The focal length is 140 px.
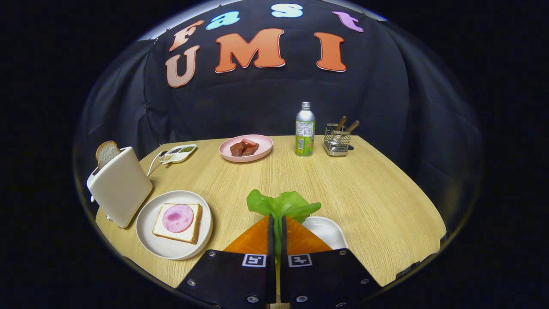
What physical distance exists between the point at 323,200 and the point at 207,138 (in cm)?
81.9

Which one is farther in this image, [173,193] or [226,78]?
[226,78]

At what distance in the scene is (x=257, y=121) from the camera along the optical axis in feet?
2.432

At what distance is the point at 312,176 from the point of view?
384 mm

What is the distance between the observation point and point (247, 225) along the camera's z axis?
0.237 m

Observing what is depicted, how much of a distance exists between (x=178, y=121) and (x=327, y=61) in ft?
3.350

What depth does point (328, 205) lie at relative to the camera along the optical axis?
0.276 metres

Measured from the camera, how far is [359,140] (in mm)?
649

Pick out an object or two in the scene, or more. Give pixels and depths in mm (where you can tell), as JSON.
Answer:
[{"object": "bread", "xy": [178, 222], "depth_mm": 194}, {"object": "white toaster", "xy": [122, 189]}, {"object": "leafy greens", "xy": [283, 206], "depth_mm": 163}, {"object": "white tray", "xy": [328, 230], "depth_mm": 204}]

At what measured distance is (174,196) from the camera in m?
0.266

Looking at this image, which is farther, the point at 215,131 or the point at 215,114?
the point at 215,131

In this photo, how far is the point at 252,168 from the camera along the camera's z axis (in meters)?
0.437

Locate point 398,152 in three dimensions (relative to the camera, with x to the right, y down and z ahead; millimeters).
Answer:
(868, -63, 735)

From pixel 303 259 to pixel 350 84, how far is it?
818 mm

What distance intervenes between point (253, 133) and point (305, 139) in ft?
1.349

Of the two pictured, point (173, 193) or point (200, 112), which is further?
point (200, 112)

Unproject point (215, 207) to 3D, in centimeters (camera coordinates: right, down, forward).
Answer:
(-14.0, 12.2, 27.9)

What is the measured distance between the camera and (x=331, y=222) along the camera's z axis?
0.684ft
